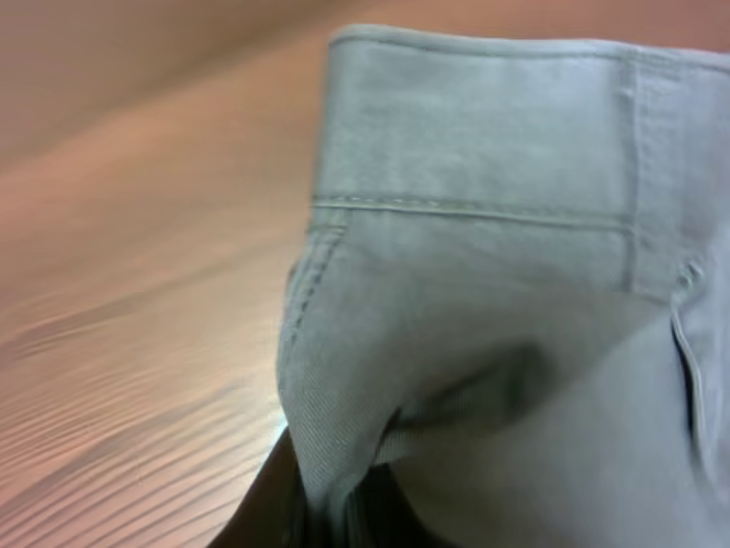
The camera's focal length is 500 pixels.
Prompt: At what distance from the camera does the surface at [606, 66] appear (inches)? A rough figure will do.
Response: 15 inches

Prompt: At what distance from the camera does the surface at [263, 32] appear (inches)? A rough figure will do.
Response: 16 inches

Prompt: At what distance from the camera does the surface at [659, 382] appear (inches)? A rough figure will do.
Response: 13 inches

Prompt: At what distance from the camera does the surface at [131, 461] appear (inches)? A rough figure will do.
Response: 13 inches

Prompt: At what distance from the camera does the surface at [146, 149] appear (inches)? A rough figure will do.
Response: 16 inches

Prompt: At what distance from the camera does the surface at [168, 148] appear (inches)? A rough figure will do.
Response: 16 inches

